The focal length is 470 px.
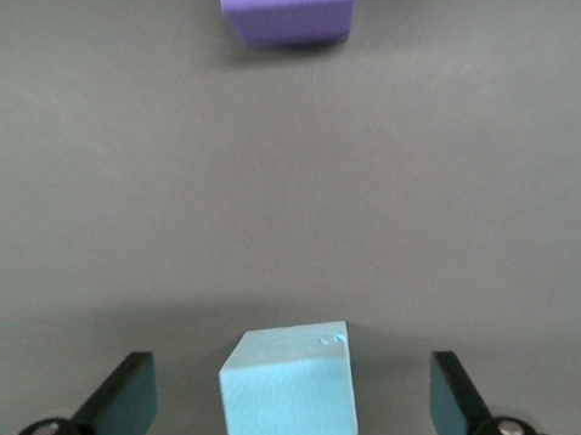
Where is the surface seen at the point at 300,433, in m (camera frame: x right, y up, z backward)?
(0.004, -0.087, -0.192)

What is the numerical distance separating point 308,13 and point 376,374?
7.93 inches

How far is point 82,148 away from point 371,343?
202 mm

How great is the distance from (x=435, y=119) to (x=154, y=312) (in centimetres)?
19.6

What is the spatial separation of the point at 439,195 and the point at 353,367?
0.364 feet

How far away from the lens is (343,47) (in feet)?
0.857

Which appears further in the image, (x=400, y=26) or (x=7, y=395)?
(x=7, y=395)

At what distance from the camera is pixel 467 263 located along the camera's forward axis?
0.868ft

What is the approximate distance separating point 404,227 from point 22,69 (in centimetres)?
23.8

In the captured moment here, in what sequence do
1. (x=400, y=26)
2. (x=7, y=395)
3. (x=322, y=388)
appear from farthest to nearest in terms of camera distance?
1. (x=7, y=395)
2. (x=400, y=26)
3. (x=322, y=388)

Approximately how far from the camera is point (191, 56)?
268 millimetres

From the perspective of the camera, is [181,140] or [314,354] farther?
[181,140]

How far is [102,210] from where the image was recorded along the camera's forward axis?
10.94 inches

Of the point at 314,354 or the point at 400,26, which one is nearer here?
the point at 314,354

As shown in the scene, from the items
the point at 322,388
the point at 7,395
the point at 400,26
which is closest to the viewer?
the point at 322,388

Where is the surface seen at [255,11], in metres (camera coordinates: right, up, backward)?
(-0.016, 0.097, -0.218)

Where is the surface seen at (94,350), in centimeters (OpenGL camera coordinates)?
(-11.5, -7.8, -28.4)

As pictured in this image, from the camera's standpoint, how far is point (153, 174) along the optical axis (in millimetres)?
274

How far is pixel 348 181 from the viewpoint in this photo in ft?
0.874

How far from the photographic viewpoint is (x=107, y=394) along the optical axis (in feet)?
0.424

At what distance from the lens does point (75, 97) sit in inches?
10.79

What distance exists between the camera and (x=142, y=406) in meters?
0.147

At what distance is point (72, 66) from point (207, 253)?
133 mm
